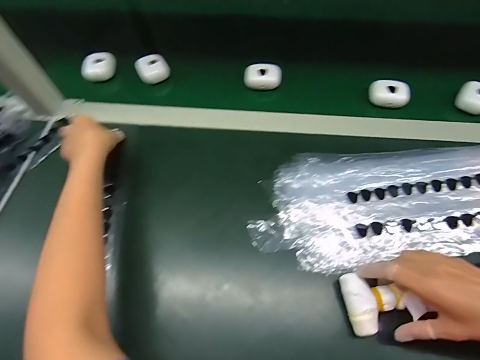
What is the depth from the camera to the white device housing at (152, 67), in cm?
50.9
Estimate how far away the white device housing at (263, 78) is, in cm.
49.8
